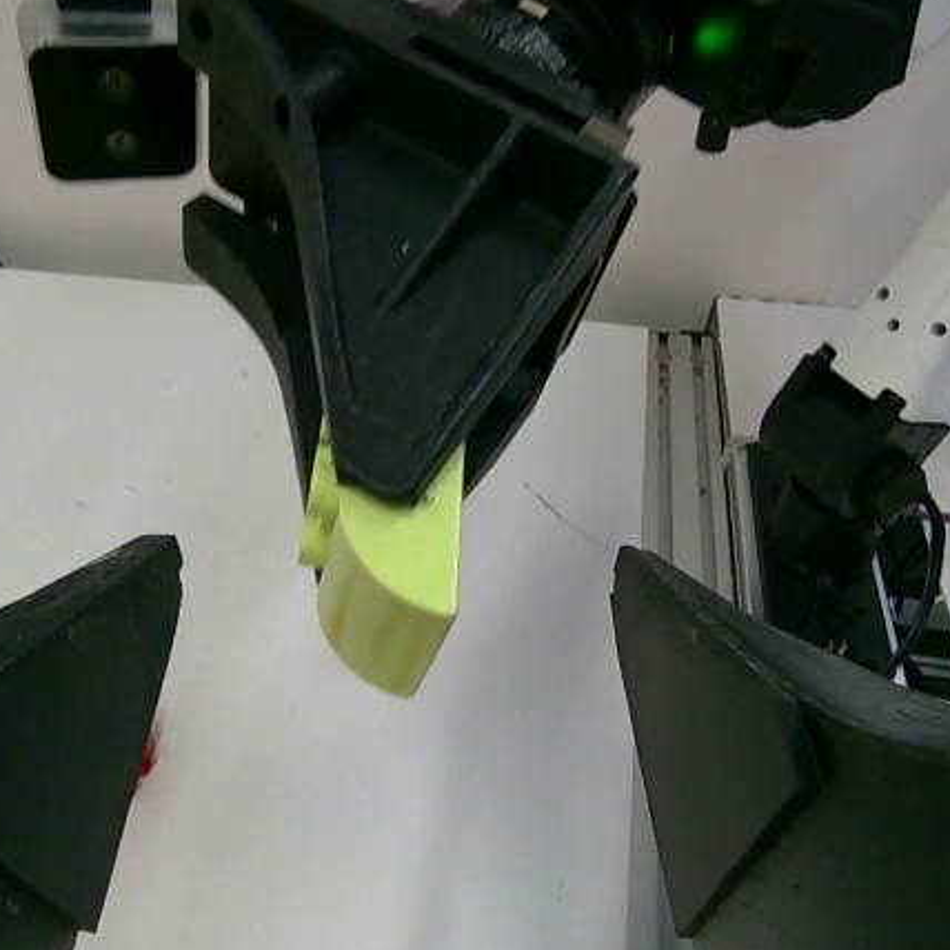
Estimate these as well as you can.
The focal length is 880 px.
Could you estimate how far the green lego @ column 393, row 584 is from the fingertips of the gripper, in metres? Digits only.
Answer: 0.020
